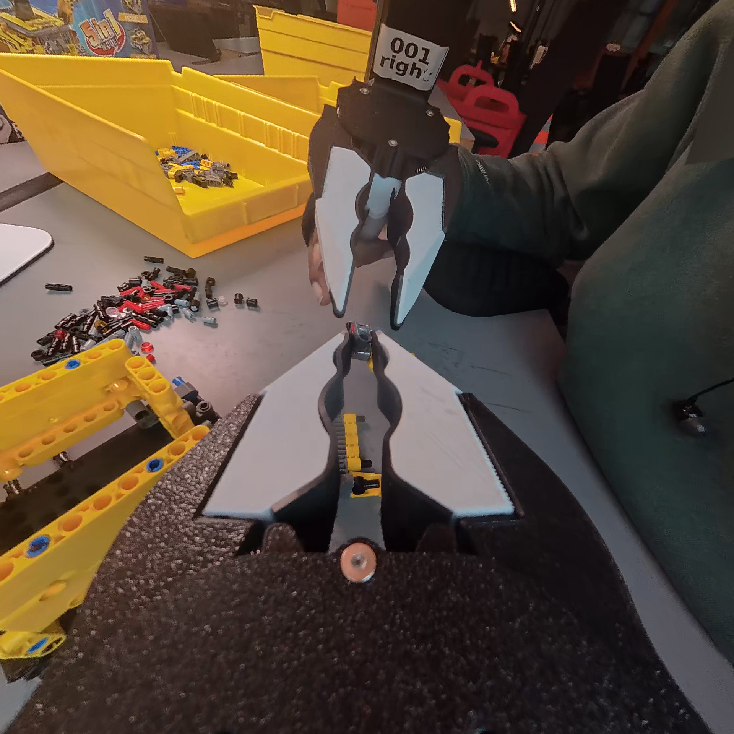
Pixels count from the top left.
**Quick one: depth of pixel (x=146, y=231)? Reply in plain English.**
The depth is 323 mm.

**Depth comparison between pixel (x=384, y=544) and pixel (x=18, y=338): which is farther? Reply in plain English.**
Pixel (x=18, y=338) is farther.

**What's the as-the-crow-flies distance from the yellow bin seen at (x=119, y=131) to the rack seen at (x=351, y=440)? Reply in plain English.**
Straight line: 287 mm.

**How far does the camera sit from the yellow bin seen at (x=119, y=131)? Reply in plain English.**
231 mm or so.

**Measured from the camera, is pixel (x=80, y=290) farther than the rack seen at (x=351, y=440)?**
Yes

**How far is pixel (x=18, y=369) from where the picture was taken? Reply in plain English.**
Its depth is about 201 mm.

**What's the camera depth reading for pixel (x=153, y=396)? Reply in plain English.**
The camera is 116 mm from pixel (x=153, y=396).

